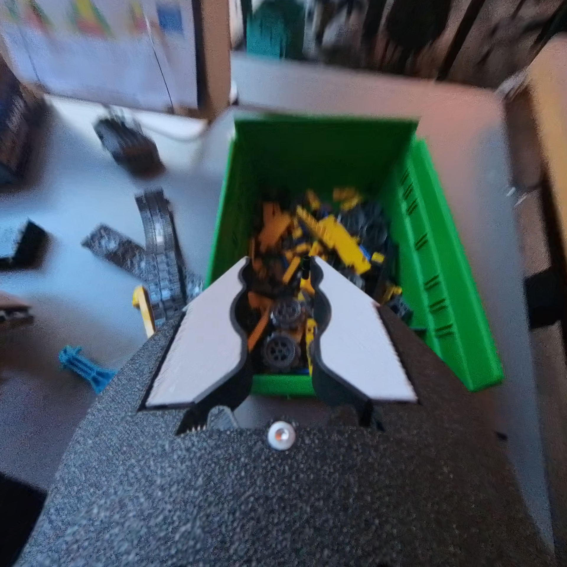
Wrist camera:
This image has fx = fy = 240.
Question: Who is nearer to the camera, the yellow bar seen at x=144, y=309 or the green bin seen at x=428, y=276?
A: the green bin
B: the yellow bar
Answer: A

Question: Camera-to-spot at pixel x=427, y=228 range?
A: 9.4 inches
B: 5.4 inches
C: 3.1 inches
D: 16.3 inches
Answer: A

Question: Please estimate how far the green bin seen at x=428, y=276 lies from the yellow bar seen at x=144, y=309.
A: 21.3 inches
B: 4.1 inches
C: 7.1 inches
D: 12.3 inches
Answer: D

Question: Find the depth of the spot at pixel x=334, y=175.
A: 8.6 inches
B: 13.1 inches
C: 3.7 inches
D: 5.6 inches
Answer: B

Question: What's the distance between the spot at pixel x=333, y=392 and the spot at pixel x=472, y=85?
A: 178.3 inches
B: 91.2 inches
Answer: B

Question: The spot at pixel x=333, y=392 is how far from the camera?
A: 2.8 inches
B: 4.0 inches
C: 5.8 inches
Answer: A

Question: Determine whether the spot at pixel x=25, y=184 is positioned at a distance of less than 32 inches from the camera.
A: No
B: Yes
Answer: B

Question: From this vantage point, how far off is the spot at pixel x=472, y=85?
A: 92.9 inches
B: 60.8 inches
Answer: B

